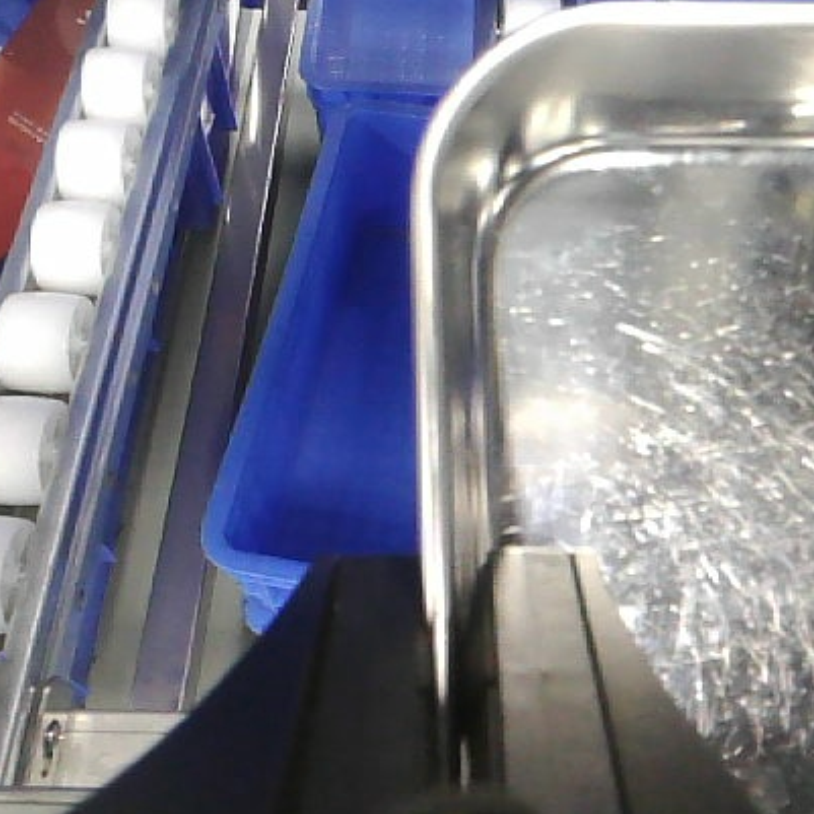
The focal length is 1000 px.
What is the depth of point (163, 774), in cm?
7.3
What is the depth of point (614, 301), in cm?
15.4
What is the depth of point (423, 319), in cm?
13.5
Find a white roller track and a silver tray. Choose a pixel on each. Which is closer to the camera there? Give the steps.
White roller track: pixel (33, 354), depth ≈ 29.1 cm
Silver tray: pixel (788, 453), depth ≈ 15.0 cm
Compare the depths: 15.0 < 29.1
Closer to the camera: silver tray
